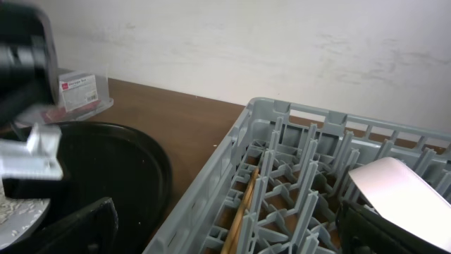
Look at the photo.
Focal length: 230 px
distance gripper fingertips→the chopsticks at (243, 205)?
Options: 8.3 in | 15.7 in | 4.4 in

8.3 in

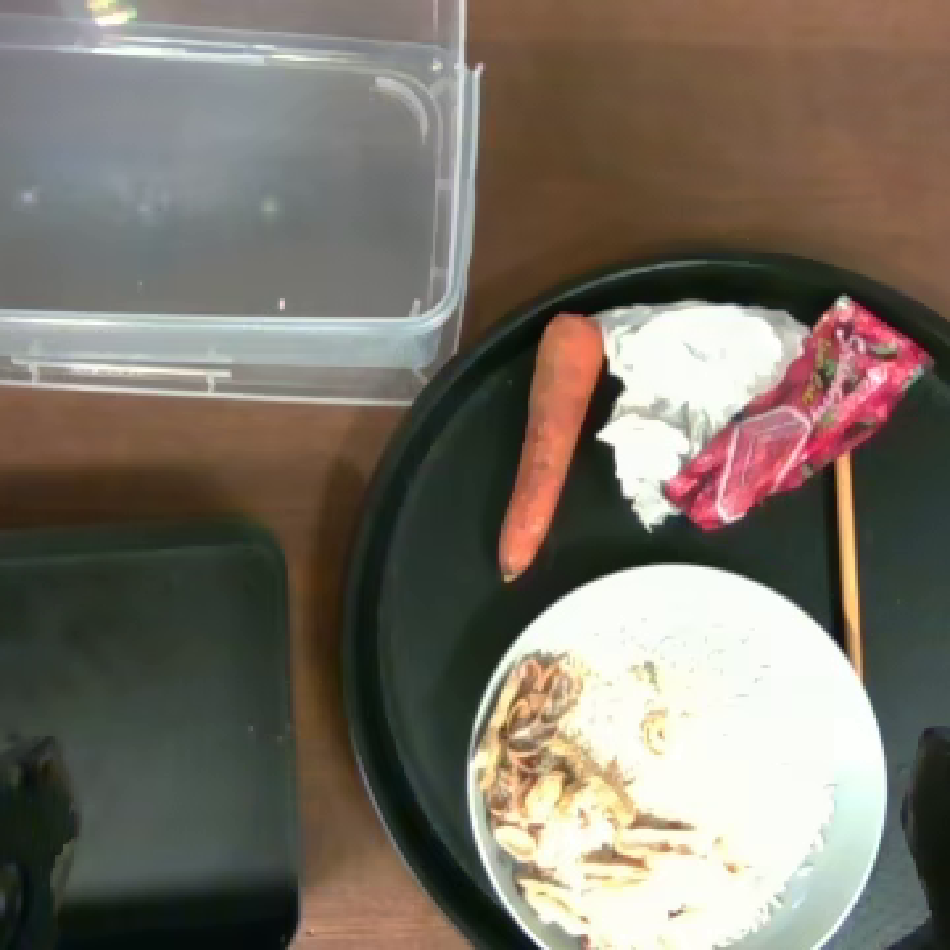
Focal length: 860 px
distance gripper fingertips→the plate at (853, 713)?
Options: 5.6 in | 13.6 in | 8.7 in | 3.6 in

13.6 in

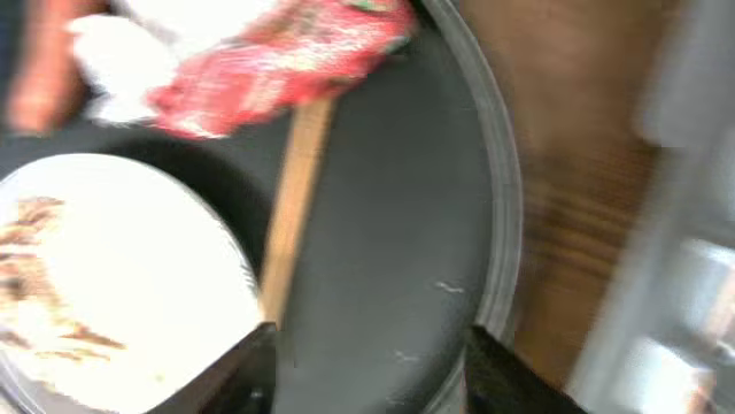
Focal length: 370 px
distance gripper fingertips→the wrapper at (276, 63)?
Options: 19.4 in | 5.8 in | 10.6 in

5.8 in

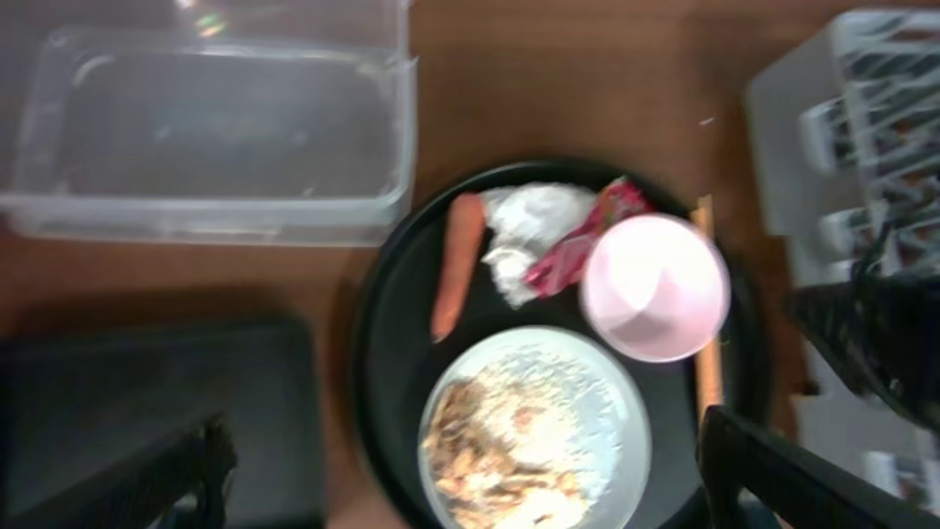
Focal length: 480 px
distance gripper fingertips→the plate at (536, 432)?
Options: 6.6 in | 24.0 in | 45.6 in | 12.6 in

12.6 in

